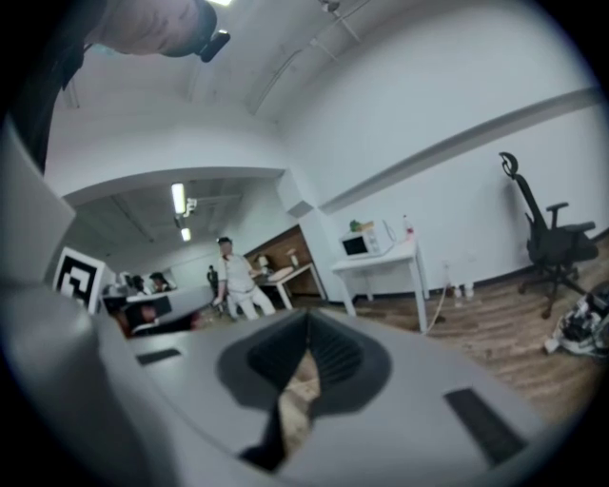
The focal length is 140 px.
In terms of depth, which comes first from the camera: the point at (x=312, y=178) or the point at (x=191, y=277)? point at (x=312, y=178)
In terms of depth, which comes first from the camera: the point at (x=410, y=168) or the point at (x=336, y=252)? point at (x=410, y=168)
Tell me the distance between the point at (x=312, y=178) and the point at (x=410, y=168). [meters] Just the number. 1.19
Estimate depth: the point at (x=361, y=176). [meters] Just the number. 1.40
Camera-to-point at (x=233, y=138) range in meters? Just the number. 1.43
